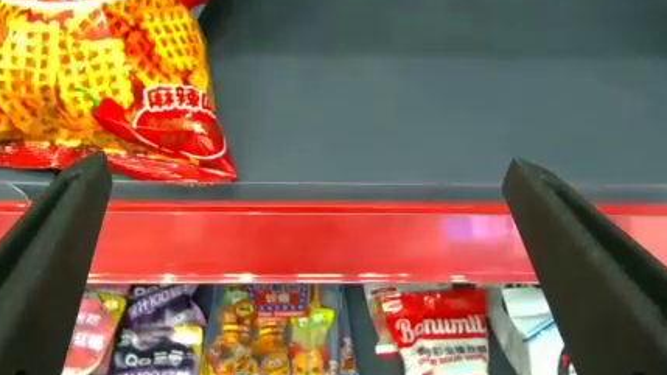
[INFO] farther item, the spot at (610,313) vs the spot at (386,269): The spot at (386,269)
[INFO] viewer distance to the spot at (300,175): 247 mm
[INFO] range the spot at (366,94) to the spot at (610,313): 223 mm
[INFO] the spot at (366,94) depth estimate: 305 mm
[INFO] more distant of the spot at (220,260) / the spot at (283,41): The spot at (283,41)
